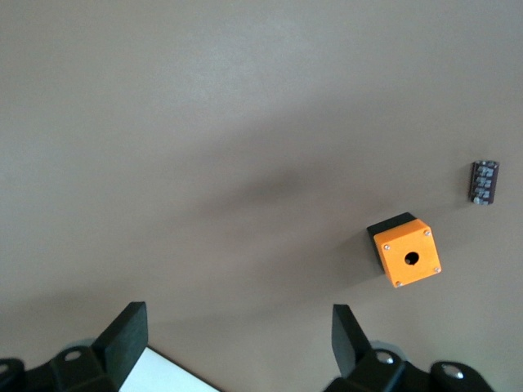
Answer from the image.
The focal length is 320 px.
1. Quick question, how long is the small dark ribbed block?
It measures roughly 6.4cm.
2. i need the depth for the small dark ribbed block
Roughly 46.2cm.
